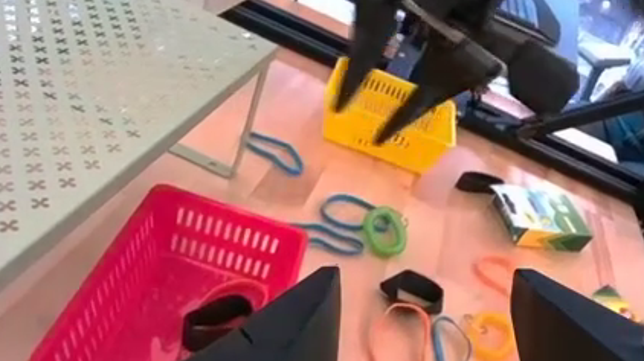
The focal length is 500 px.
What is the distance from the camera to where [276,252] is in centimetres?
37.1

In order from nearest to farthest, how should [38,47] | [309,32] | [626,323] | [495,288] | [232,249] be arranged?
[626,323] → [38,47] → [232,249] → [495,288] → [309,32]

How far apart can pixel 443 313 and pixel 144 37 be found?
1.042 feet

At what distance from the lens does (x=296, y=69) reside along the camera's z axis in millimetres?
676

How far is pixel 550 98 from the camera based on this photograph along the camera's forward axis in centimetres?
25.3

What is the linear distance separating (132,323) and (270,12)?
52.6cm

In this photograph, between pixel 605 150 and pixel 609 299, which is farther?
pixel 605 150

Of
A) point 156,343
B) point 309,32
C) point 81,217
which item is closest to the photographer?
point 81,217

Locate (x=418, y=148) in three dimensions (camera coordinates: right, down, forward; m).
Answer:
(0.108, -0.035, 0.540)

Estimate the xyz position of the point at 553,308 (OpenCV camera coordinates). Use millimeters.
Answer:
(40, 22, 81)

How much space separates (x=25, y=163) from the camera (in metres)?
0.228

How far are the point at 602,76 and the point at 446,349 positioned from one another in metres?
1.366

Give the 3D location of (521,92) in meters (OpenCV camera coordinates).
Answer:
(0.107, -0.048, 0.257)

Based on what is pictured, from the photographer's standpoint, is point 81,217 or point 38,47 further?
point 38,47

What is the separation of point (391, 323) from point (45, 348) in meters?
0.244

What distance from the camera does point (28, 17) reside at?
1.042 ft

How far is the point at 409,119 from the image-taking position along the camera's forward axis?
0.316 meters

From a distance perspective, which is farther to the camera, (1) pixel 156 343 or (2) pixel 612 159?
(2) pixel 612 159

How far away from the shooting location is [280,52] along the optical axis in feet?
2.292

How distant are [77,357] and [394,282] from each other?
0.235 meters

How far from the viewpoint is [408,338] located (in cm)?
39.1

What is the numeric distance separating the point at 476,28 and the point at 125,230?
24.3cm

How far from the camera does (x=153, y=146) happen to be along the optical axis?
0.857 ft
